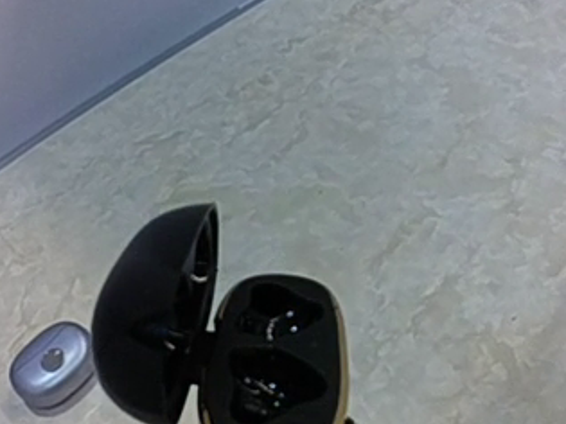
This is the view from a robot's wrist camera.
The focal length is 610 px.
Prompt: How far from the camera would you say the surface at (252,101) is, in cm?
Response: Depth: 58.6 cm.

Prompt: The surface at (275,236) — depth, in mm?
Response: About 449 mm.

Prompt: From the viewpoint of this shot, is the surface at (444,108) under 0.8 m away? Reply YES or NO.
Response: YES

